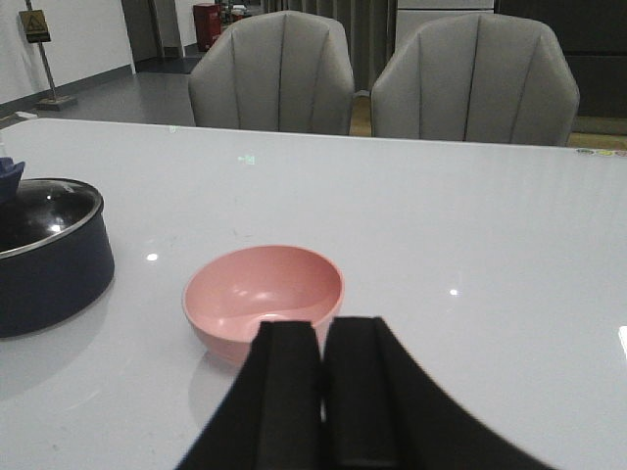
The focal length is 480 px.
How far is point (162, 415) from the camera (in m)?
0.365
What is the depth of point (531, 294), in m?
0.483
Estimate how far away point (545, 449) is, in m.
0.331
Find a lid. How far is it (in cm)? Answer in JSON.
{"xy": [46, 210], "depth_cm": 48.8}
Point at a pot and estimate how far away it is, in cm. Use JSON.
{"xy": [55, 250], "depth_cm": 43.1}
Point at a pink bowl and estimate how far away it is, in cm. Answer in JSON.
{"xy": [272, 283], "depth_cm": 46.0}
